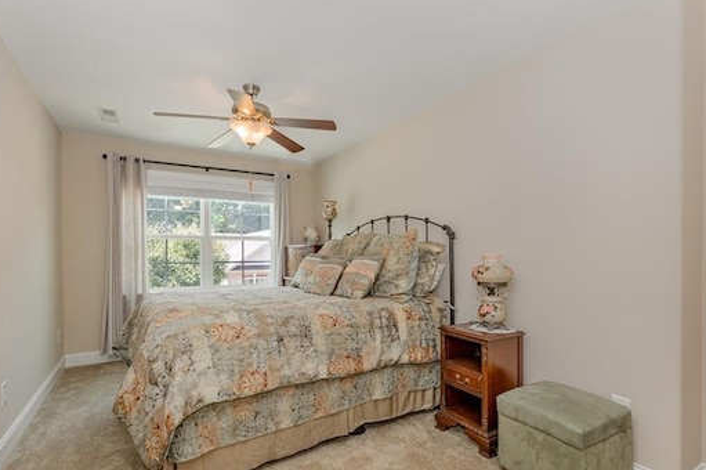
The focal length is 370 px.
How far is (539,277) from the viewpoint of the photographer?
2.34m

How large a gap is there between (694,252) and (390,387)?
5.86 feet

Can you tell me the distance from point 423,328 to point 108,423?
227 cm

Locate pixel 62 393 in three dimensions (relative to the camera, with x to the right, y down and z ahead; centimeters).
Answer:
(-244, 133, 298)

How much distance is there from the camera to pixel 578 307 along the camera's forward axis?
213 cm

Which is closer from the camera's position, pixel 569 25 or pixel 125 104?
pixel 569 25

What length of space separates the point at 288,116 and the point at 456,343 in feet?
7.94

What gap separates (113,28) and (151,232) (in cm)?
270

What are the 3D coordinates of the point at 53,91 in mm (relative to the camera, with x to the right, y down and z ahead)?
(-2354, -1113, 2914)

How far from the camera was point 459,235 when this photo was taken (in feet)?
9.74

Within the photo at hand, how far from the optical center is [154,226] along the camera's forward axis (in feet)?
14.3

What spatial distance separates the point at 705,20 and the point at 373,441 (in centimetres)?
283

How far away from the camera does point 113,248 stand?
3.93 m

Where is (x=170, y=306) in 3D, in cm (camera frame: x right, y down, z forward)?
(-114, 45, 225)

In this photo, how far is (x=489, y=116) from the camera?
108 inches

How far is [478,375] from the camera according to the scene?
2208mm

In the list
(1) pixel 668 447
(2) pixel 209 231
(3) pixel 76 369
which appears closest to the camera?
(1) pixel 668 447

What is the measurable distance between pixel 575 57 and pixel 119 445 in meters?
3.54

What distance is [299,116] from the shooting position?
3432 mm

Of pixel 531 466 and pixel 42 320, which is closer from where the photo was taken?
pixel 531 466

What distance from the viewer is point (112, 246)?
3.92 m

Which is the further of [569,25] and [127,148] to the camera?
[127,148]

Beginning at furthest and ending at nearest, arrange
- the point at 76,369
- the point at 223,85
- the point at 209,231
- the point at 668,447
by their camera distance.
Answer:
1. the point at 209,231
2. the point at 76,369
3. the point at 223,85
4. the point at 668,447
